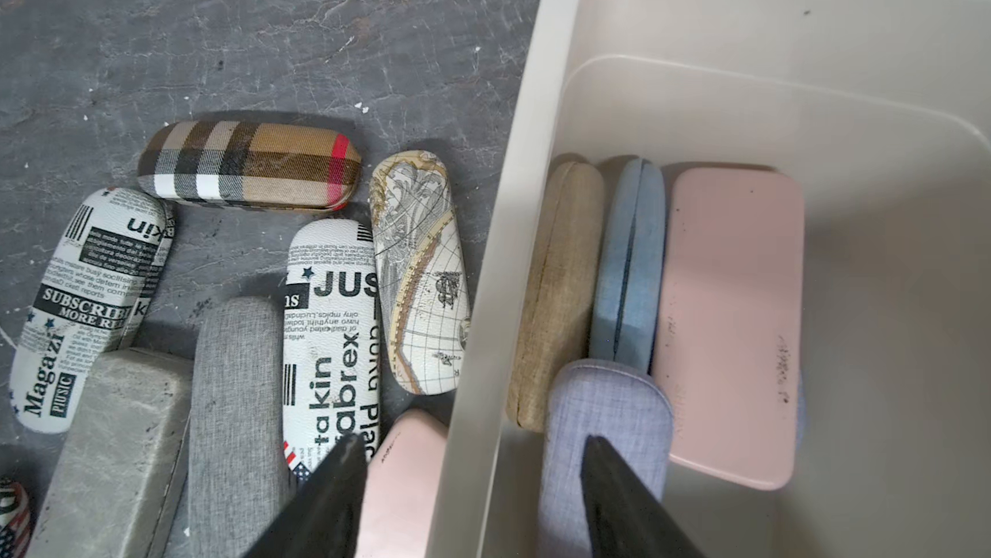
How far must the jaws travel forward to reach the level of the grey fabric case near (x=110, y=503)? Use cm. 7.6 cm
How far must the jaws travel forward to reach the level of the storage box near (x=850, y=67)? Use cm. 10.9 cm
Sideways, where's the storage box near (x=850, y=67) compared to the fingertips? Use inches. Right 6.0 in
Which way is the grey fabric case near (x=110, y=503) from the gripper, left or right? Left
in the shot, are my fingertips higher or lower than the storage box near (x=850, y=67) Lower
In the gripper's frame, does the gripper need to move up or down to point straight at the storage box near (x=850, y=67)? Up
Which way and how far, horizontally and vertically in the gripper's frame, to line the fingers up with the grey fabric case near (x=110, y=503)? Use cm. Left 22.4 cm and down 15.4 cm
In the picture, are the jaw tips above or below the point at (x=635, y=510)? Above
